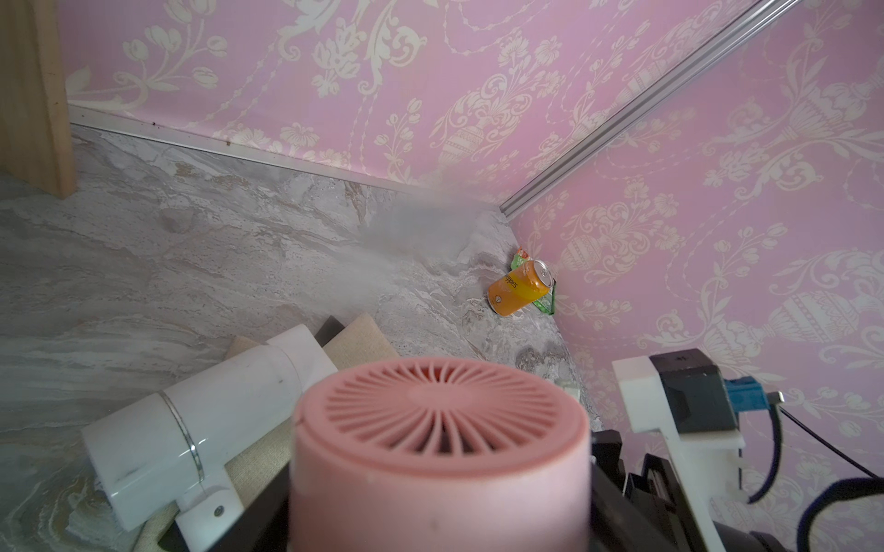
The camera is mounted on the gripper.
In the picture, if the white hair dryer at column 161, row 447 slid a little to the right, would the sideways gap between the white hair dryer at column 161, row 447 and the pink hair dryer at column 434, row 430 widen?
No.
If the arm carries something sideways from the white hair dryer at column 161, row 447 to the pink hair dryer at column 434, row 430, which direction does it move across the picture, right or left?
Right.
